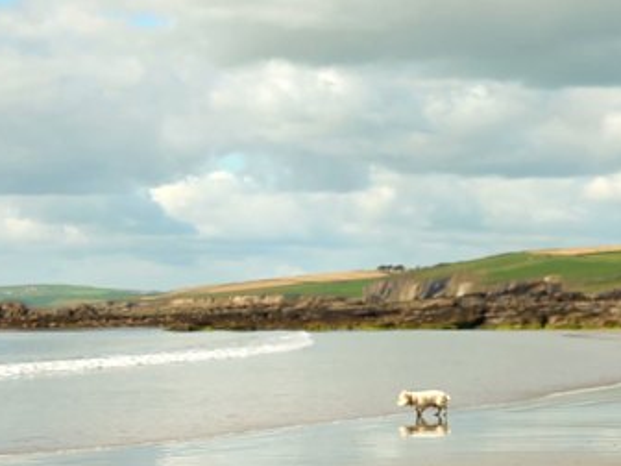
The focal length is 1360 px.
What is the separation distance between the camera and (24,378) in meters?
42.4

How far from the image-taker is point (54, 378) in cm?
4174

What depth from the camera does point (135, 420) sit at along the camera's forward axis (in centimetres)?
2511

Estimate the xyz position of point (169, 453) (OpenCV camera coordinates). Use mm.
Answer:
(-1942, 3035, 18661)

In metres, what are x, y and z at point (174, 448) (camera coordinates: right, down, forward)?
(-1.95, 3.09, 19.52)

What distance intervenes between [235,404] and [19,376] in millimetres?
16670

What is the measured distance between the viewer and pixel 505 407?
87.3ft

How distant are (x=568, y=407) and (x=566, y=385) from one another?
26.0 feet

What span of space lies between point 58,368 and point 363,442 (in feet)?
98.6

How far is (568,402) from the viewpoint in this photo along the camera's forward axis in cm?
2723

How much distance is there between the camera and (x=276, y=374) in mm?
41042

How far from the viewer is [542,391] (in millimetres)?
31489

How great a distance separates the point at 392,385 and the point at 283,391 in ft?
11.3

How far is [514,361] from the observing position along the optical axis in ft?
157

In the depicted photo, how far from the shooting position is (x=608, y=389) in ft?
102

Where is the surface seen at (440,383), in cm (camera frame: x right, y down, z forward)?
(344, 398, 3588)
